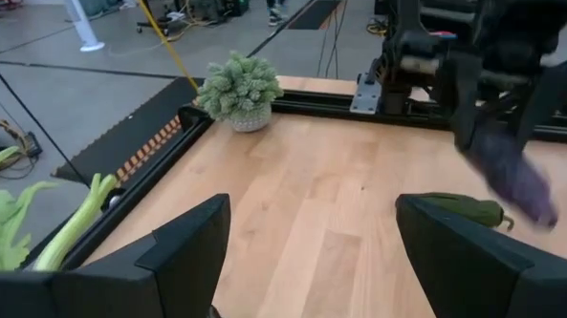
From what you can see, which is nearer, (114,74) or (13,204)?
(13,204)

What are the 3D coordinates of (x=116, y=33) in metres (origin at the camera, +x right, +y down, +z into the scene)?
(-2.350, -1.759, 4.322)

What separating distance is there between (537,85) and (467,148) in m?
0.075

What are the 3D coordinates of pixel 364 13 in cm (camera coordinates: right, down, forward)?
(110.2, -197.0, 417.4)

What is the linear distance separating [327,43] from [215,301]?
3425 mm

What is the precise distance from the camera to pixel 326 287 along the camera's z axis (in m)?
0.360

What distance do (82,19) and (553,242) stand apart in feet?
15.311

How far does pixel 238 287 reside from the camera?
0.370m

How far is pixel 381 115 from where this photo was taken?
1.988 ft

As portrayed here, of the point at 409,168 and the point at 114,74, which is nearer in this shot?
the point at 409,168

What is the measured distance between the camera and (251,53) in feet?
10.887

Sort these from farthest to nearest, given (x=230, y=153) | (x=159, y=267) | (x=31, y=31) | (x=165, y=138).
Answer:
(x=31, y=31) → (x=165, y=138) → (x=230, y=153) → (x=159, y=267)

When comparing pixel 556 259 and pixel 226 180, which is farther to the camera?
pixel 226 180

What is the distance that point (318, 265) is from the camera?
0.383 meters

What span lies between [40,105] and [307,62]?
2485 mm

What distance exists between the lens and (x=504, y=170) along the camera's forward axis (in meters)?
0.230

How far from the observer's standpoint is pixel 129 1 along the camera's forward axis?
16.449 feet

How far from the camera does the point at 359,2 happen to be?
15.155 ft

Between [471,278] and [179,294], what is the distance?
6.6cm

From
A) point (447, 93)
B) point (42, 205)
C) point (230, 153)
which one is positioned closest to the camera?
point (447, 93)

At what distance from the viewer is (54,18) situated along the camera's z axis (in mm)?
4900

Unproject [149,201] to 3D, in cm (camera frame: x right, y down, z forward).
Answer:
(-21.5, 6.9, 49.6)

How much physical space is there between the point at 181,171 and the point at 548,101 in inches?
19.85
